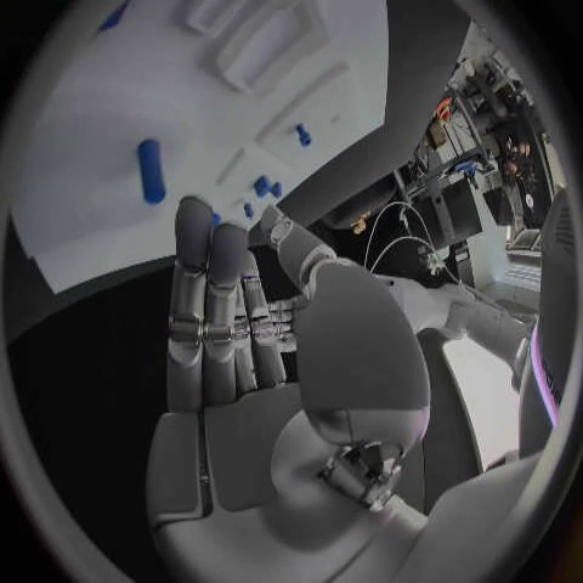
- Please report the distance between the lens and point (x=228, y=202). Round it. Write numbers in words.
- nine inches
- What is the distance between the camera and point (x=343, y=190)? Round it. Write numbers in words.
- eighteen inches
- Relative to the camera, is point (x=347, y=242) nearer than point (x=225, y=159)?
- no
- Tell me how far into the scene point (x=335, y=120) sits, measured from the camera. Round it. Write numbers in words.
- six inches
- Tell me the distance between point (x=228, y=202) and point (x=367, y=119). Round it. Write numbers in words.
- nine inches
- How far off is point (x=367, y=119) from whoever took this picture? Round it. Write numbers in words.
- seven inches
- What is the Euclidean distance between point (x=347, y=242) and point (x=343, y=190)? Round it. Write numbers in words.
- ninety-seven inches
